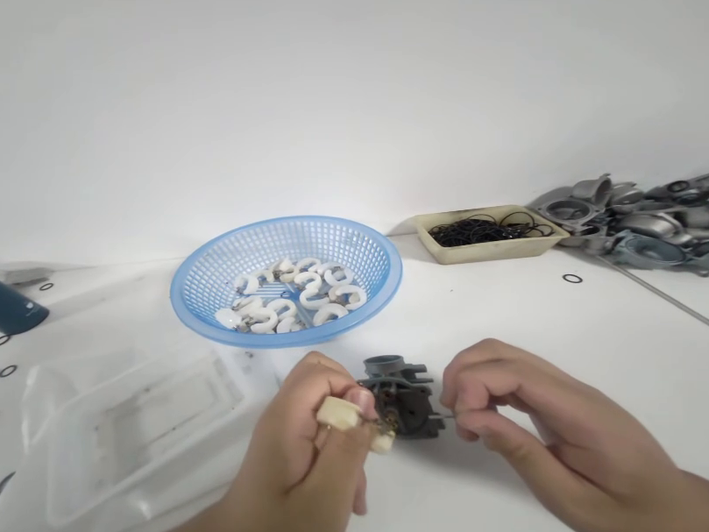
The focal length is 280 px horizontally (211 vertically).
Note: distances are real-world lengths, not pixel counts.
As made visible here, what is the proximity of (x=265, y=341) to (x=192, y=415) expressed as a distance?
0.454 feet

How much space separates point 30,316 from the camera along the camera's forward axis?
13.97 inches

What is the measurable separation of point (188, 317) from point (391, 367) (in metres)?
0.204

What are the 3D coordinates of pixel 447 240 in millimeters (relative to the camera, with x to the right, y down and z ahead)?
(146, -56, 487)

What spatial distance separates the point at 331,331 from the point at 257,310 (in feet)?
0.464

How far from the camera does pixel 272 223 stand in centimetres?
42.8

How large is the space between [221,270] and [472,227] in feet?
1.333

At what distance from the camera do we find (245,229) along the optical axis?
0.414 metres

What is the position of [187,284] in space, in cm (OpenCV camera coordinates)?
(-21.0, 3.2, 32.1)

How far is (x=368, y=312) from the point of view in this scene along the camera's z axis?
0.904 ft

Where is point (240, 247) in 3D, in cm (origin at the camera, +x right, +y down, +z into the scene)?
(-18.2, -3.9, 41.9)

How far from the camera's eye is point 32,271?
0.433 meters

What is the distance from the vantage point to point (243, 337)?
249 mm

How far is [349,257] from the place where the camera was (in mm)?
437

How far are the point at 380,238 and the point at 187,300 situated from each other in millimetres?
258

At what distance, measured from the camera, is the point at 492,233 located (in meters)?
0.474

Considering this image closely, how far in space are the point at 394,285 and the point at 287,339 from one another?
128mm

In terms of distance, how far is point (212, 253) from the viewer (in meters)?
0.378
